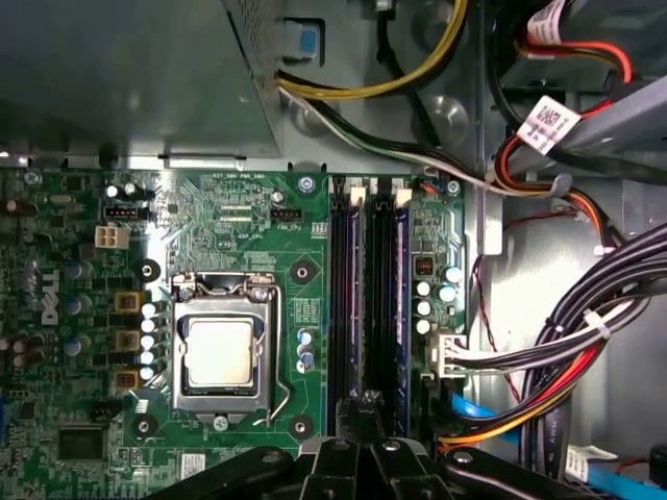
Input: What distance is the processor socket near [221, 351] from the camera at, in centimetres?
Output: I'd say 19.4 centimetres.
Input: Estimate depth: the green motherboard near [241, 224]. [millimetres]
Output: Approximately 202 millimetres.
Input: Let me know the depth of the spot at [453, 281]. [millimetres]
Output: Around 197 millimetres.
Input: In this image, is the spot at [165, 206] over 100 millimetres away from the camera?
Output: yes
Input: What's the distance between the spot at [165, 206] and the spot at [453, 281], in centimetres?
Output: Close to 14.4 centimetres.
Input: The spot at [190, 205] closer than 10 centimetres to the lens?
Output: no
